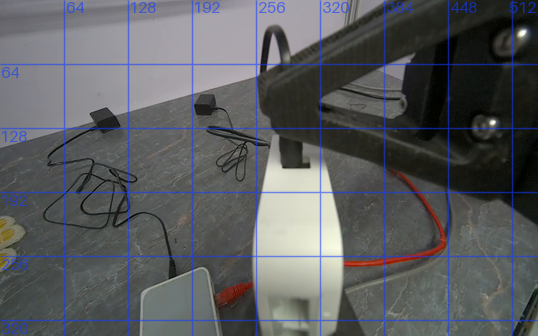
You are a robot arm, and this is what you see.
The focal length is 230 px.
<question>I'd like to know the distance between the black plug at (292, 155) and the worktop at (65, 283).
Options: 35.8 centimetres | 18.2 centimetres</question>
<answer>35.8 centimetres</answer>
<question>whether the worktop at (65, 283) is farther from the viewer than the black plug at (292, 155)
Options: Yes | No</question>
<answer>Yes</answer>
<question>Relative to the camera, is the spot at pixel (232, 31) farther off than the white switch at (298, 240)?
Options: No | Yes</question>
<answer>Yes</answer>
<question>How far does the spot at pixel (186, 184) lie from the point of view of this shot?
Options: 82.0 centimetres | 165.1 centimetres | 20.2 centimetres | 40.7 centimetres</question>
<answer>40.7 centimetres</answer>
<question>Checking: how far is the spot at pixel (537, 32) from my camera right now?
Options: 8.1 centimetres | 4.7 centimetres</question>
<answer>4.7 centimetres</answer>
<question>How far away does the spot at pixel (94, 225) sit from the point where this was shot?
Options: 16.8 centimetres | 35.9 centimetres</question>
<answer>35.9 centimetres</answer>
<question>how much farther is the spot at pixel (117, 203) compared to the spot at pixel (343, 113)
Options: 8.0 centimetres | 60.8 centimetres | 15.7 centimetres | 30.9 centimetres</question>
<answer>30.9 centimetres</answer>
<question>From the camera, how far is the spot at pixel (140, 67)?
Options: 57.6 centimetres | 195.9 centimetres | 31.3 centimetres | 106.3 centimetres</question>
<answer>57.6 centimetres</answer>
